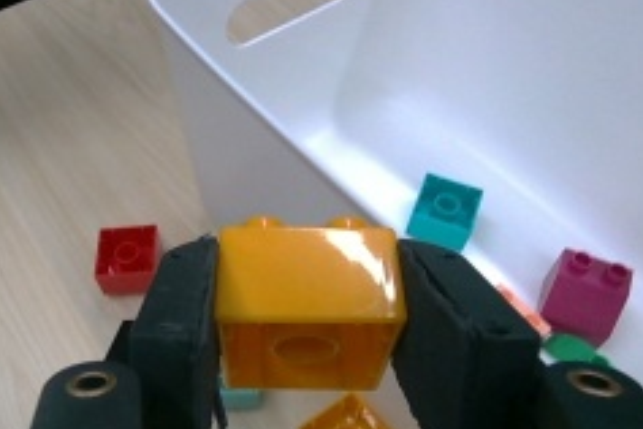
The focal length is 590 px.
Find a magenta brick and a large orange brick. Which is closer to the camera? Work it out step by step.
Magenta brick: at (587, 294), depth ≈ 27.3 cm
Large orange brick: at (307, 302), depth ≈ 9.4 cm
Comparison: 9.4 < 27.3
Closer to the camera: large orange brick
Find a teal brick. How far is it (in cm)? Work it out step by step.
Position in the image: (446, 210)
Edge pixels: (416, 203), (473, 222)
Apparent span = √((473 − 416)² + (222 − 203)²) = 60 px
Physical span ≈ 3.1 cm
Distance from the camera = focal length × physical span / apparent span = 590 × 3.1 / 60 = 30.5 cm
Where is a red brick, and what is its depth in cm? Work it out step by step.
Position in the image: (126, 256)
Edge pixels: (127, 226), (127, 294)
Apparent span = 294 − 226 = 68 px
Physical span ≈ 3.7 cm
Distance from the camera = focal length × physical span / apparent span = 590 × 3.7 / 68 = 32.1 cm
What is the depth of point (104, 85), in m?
0.422
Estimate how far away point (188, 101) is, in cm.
24.3
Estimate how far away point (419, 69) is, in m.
0.361
